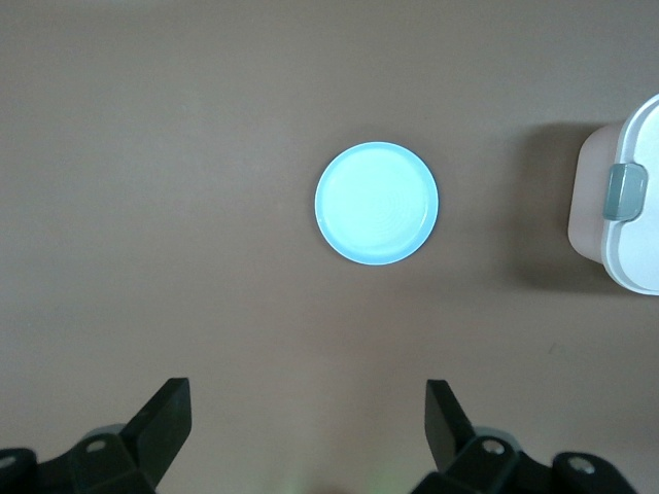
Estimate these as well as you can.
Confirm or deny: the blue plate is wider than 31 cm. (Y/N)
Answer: N.
